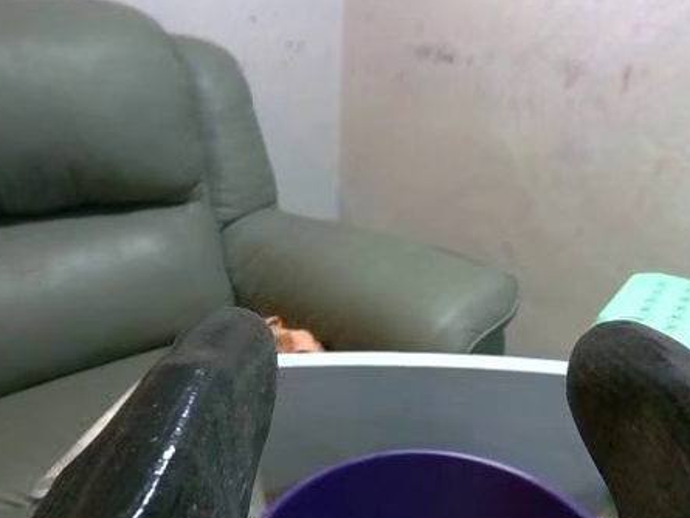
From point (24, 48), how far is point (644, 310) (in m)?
0.986

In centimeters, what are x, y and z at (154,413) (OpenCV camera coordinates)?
(-2.1, 1.7, 6.8)

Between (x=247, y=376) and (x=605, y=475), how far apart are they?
55mm

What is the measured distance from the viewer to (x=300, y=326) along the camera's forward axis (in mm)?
1027

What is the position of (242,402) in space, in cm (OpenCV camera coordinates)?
(-1.3, 1.9, 8.2)

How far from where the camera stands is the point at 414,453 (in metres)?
0.546

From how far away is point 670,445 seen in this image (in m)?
0.070

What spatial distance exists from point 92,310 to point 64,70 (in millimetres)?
375

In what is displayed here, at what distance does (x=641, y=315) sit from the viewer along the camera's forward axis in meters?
0.820

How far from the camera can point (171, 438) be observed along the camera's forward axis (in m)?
0.065

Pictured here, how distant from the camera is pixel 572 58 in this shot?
1140 mm

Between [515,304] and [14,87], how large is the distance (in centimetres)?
81.3

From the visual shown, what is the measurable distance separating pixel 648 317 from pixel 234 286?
2.313ft

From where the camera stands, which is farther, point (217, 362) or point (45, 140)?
point (45, 140)

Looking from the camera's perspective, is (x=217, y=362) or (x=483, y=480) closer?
(x=217, y=362)

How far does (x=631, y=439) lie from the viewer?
0.262 ft

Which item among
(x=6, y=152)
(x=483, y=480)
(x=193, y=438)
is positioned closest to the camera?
(x=193, y=438)

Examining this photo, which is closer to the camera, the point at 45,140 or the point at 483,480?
the point at 483,480

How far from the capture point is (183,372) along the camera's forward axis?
7.6 centimetres

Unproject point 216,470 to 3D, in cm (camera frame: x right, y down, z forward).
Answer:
(-1.5, 2.4, 7.0)

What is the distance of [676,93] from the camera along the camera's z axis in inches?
39.58

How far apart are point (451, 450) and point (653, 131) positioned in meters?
0.727

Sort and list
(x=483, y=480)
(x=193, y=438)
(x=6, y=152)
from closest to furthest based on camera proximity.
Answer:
(x=193, y=438)
(x=483, y=480)
(x=6, y=152)
